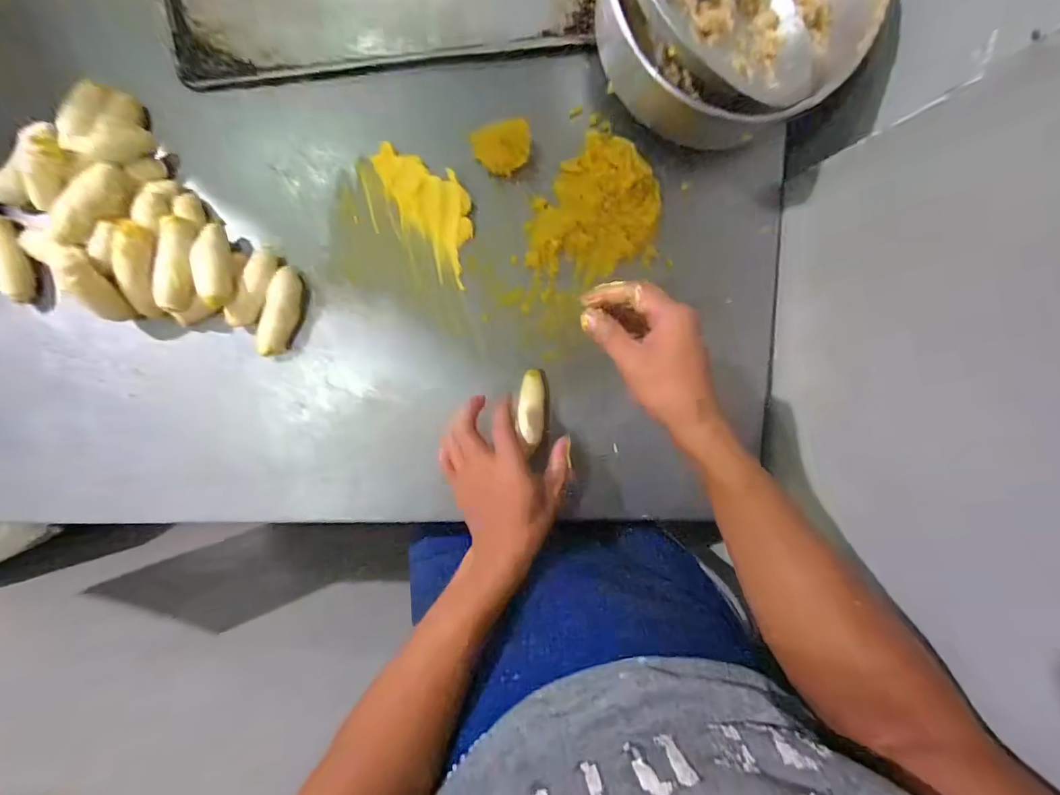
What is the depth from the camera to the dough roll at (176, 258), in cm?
45.4
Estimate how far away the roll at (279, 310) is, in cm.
49.2
